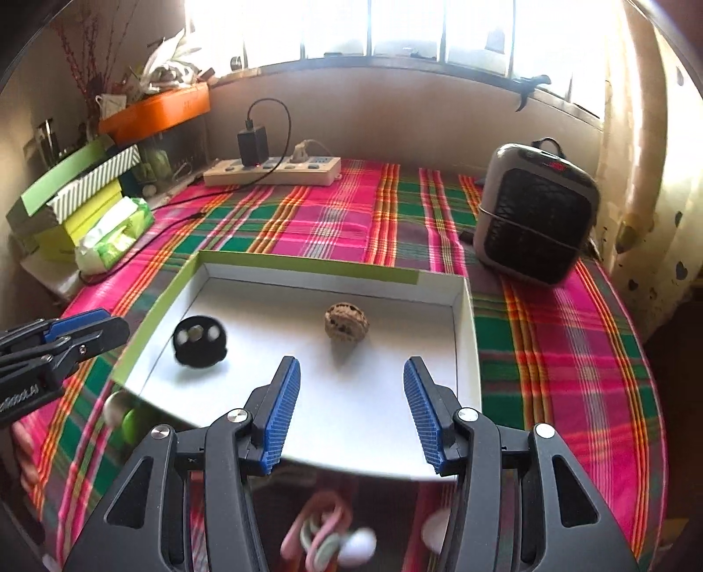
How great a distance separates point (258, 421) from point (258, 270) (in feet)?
0.576

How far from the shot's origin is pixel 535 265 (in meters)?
0.216

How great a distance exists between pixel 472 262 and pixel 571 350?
140 mm

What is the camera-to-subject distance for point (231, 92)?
43.1cm

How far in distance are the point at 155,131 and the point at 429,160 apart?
0.539 m

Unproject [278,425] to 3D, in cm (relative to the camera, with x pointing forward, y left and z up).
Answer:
(8.0, 2.4, -4.3)

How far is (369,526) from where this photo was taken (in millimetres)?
110

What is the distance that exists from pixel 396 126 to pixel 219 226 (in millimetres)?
369

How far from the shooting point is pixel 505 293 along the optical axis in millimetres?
233

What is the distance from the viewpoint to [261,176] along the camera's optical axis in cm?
40.0

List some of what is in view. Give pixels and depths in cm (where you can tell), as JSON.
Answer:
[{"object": "charger", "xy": [253, 147], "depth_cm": 38.8}, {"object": "tissue pack", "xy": [114, 233]}, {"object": "walnut", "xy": [346, 326], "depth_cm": 18.2}, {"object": "small grey heater", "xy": [536, 220], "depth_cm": 19.3}]

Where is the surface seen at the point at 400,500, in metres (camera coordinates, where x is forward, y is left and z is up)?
(0.121, -0.029, -0.119)

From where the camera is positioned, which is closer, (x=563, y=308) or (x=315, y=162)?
(x=563, y=308)

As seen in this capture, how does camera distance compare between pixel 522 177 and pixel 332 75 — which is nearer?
pixel 522 177

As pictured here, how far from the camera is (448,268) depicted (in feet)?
0.848

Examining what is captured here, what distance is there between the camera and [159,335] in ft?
0.601

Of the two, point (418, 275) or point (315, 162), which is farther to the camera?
point (315, 162)

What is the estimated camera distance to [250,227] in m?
0.314
